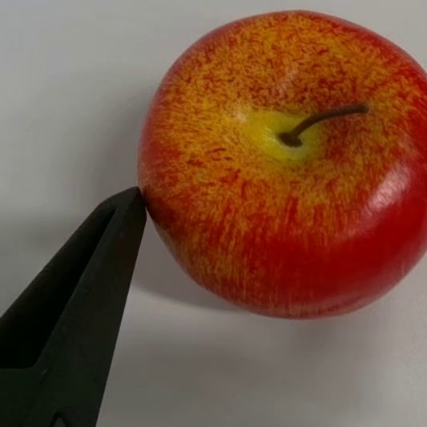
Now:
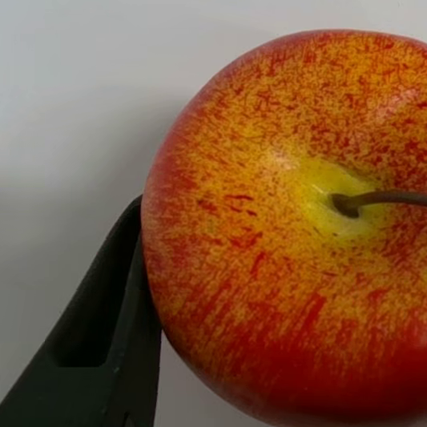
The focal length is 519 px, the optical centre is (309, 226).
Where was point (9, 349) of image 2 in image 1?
[23, 274]
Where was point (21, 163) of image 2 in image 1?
[32, 124]
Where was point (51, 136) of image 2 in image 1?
[57, 103]
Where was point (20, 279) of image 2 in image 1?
[32, 217]
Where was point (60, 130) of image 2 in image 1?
[64, 98]
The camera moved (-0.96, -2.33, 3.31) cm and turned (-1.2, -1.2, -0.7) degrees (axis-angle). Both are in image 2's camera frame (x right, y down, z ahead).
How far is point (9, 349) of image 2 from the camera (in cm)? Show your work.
In image 1: (23, 274)
Lens distortion: small
With the camera's turn undone = (23, 274) rotated by (1.2, 1.2, 0.7) degrees = (37, 259)
Disparity in y = 259 - 349 = -90 px
Pixels from centre = 259 - 226 = 33 px
Depth = (focal length * move down - pixels from centre * move ahead) / disparity = (519 * (-2.33) - 33 * 3.31) / (-90) = (-1209.27 - 109.23) / (-90) = -1318.5 / (-90) = 14.7 cm
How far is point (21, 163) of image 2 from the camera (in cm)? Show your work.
In image 1: (32, 124)
Lens distortion: small
With the camera's turn undone = (32, 124) rotated by (1.2, 1.2, 0.7) degrees = (46, 111)
Disparity in y = 111 - 163 = -52 px
Pixels from centre = 111 - 226 = -115 px
Depth = (focal length * move down - pixels from centre * move ahead) / disparity = (519 * (-2.33) - (-115) * 3.31) / (-52) = (-1209.27 - (-380.65)) / (-52) = -828.62 / (-52) = 15.9 cm
